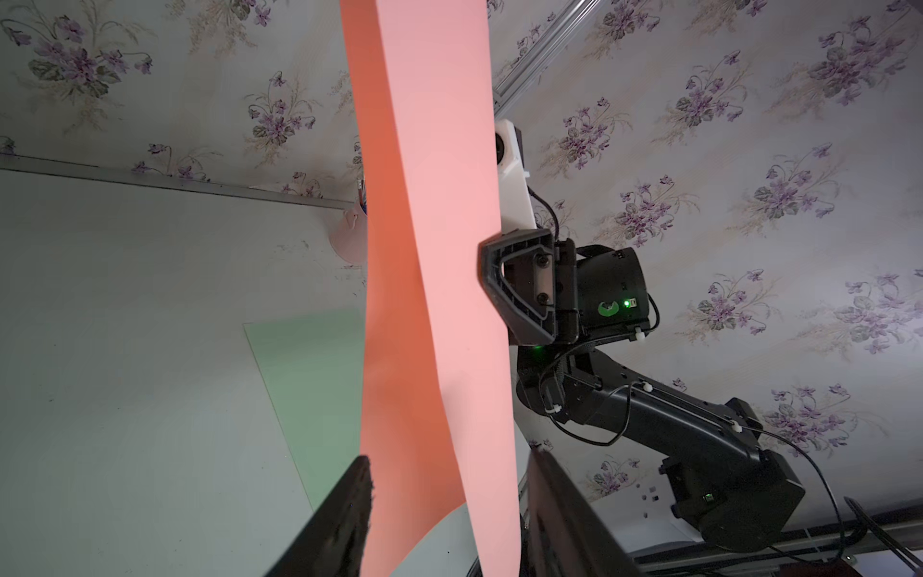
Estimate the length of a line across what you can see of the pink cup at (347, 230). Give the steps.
Actual size ≈ 10.5 cm
Opposite edges: (347, 262), (348, 208)
Size in pixels = √((348 − 347)² + (262 − 208)²) = 54 px
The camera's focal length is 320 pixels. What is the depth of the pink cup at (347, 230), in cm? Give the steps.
Distance from the camera = focal length × actual size ÷ size in pixels = 320 × 10.5 ÷ 54 = 62.2 cm
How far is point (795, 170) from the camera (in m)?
0.571
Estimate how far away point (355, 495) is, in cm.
7.8
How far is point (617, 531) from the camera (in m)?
0.448
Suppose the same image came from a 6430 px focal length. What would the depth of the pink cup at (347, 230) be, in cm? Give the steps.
Distance from the camera = focal length × actual size ÷ size in pixels = 6430 × 10.5 ÷ 54 = 1250.3 cm
